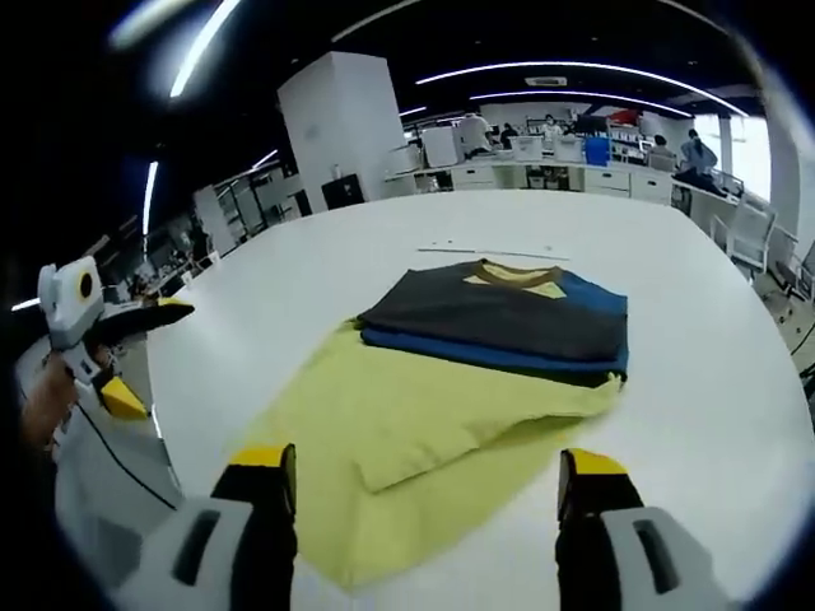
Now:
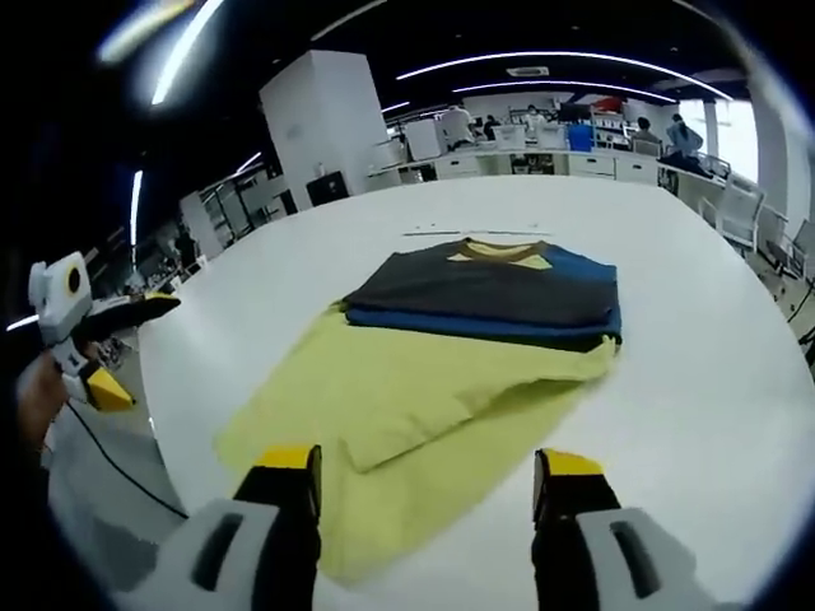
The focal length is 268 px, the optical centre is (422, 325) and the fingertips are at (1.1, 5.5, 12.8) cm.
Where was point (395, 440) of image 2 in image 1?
[404, 465]
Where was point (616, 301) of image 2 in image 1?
[625, 335]
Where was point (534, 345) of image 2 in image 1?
[542, 377]
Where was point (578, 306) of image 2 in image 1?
[589, 339]
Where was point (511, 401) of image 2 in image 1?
[516, 434]
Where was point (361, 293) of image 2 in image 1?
[377, 312]
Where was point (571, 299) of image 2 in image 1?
[582, 332]
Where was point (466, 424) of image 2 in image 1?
[473, 453]
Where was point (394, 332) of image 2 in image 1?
[407, 356]
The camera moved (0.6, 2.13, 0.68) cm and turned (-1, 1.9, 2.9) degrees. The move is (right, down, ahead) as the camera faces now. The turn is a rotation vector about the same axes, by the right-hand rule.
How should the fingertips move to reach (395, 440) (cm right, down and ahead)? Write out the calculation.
Match in image 1: (404, 465)
Lens distortion: too large to triangulate
Estimated depth: about 18.0 cm
Right of the camera: about -2.0 cm
Down from the camera: about 8.3 cm
Offset = (right, down, depth) - fingertips = (-2.0, 8.3, 18.0) - (1.1, 5.5, 12.8) = (-3.1, 2.8, 5.2) cm
Would the fingertips close on that exact spot? no
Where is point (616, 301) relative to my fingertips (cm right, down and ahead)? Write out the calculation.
Match in image 1: (625, 335)
Lens distortion: too large to triangulate
Estimated depth: about 21.9 cm
Right of the camera: about 19.7 cm
Down from the camera: about -2.5 cm
Offset = (right, down, depth) - fingertips = (19.7, -2.5, 21.9) - (1.1, 5.5, 12.8) = (18.6, -8.0, 9.1) cm
Would the fingertips close on that exact spot? no
